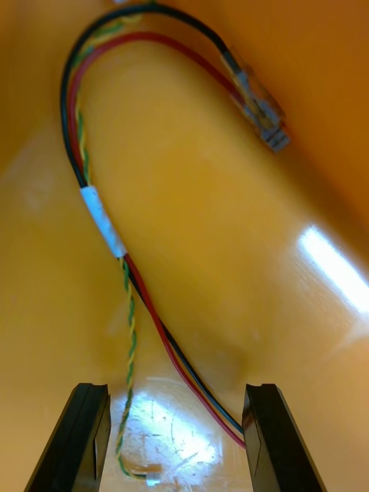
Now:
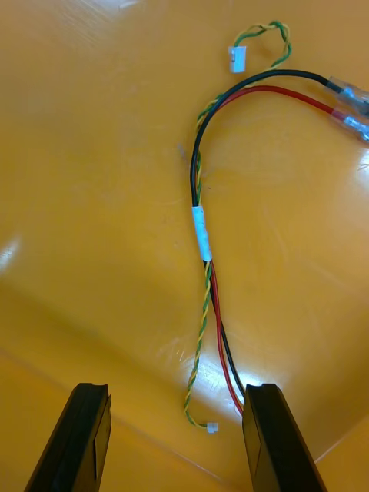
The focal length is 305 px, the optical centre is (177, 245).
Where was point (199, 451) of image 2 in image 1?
out of view
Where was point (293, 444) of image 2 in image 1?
on the gripper
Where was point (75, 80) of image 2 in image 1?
hidden
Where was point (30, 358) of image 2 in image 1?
out of view
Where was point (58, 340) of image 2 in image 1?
out of view
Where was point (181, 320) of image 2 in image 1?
out of view
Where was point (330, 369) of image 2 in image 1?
out of view
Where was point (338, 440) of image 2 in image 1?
out of view
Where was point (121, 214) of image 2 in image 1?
out of view
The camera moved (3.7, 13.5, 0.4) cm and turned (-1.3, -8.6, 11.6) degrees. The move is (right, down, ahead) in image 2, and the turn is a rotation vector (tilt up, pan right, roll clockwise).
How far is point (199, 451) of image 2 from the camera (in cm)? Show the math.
Same point in image 1: out of view, so can't triangulate
Estimated depth ≈ 17.1 cm
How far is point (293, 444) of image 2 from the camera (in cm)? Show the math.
Same point in image 1: it moves with the camera, so can't triangulate
Estimated depth ≈ 7.7 cm
